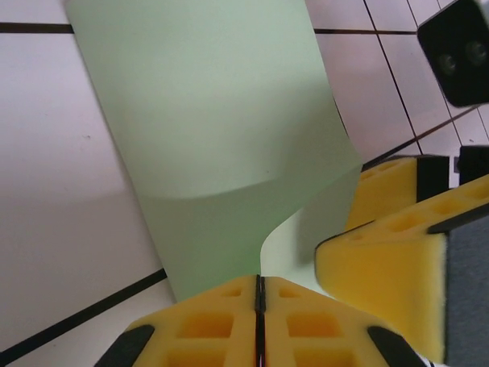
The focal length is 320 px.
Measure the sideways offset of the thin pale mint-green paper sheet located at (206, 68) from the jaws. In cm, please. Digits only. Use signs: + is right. -2.6
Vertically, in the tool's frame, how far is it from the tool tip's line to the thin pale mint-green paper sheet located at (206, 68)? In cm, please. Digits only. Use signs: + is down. -5.0
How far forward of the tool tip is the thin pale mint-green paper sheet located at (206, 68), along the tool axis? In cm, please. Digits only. 8.9
